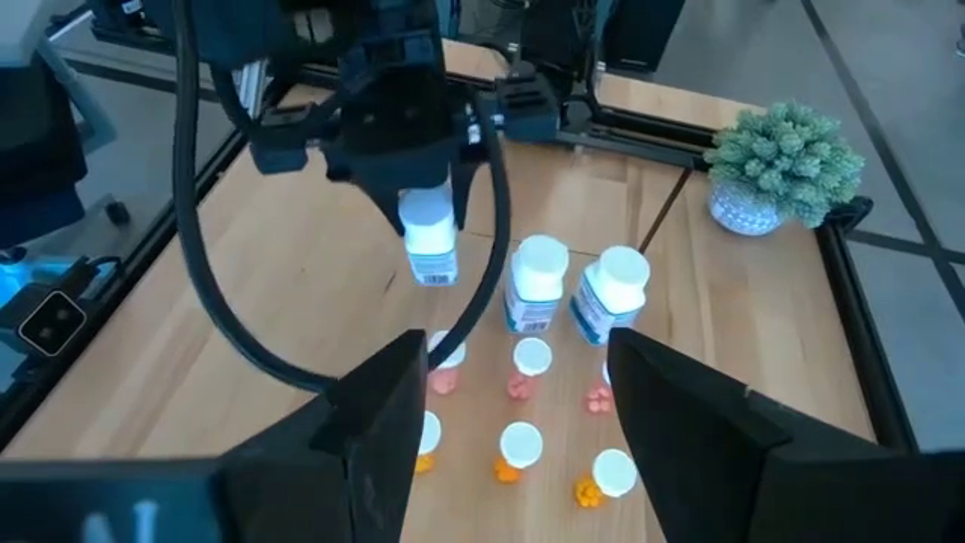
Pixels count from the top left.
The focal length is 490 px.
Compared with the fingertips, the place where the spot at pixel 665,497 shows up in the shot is lower.
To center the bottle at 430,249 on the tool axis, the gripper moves 4.9 cm to the left and 5.5 cm down.
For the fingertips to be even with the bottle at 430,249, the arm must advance 23.9 cm.
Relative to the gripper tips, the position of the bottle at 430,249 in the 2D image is higher.
